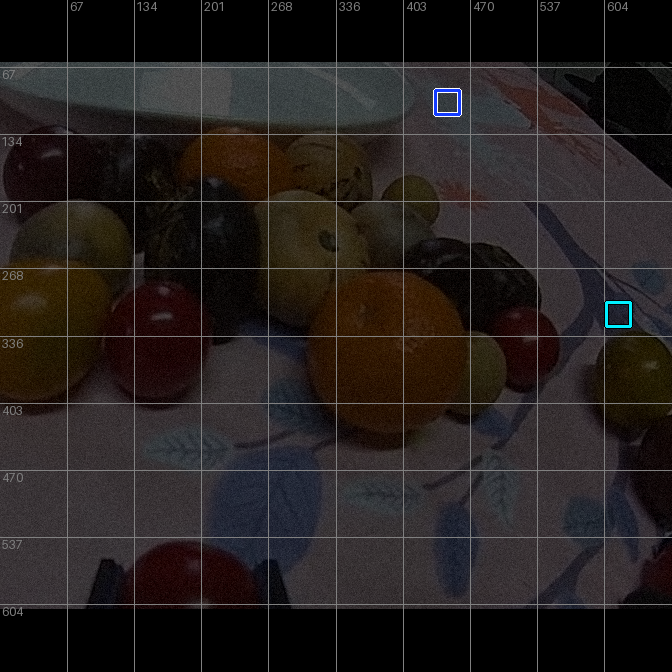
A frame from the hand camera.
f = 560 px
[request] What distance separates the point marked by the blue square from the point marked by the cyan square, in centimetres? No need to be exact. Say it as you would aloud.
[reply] Twenty-three centimetres
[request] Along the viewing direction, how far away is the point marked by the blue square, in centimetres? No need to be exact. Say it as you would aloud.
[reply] Forty-three centimetres
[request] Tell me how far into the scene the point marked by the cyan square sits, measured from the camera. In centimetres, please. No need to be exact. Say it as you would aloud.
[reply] Twenty-eight centimetres
